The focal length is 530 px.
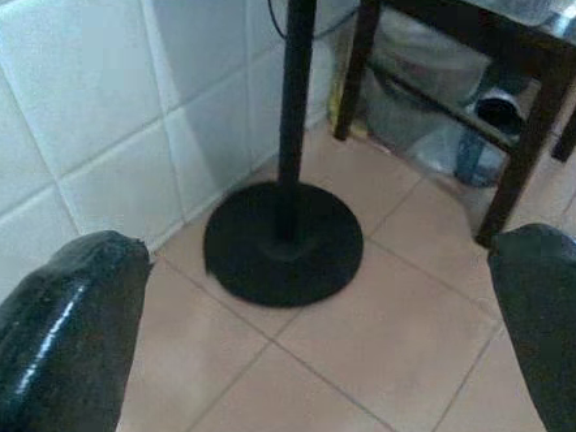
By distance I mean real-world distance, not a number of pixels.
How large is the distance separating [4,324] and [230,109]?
837mm

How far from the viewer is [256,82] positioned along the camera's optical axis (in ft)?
2.938

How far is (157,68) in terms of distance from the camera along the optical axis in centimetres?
71.4

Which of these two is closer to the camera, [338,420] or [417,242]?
[338,420]

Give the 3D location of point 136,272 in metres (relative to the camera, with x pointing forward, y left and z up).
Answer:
(0.095, 0.027, -0.010)

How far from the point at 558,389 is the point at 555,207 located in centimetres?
103.9

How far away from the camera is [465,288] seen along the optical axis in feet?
2.893

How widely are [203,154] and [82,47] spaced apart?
30.4 centimetres

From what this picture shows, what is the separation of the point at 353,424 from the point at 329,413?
1.54 inches

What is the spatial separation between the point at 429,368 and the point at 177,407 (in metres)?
0.381

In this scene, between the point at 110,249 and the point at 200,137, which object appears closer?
the point at 110,249

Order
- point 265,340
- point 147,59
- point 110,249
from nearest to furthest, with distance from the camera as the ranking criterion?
1. point 110,249
2. point 147,59
3. point 265,340

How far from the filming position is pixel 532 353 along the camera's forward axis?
0.280ft

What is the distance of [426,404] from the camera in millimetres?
770

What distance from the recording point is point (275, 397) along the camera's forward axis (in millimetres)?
776

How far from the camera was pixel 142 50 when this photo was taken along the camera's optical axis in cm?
68.0

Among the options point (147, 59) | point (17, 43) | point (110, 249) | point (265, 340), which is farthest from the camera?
point (265, 340)

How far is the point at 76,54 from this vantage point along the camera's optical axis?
24.13 inches

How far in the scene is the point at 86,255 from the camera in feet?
0.269

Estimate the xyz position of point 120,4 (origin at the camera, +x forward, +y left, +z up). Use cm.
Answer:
(62.2, 19.2, 24.3)

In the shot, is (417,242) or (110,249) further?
(417,242)

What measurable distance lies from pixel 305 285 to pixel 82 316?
0.800m

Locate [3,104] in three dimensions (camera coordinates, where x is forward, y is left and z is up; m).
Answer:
(0.578, 0.302, 0.118)
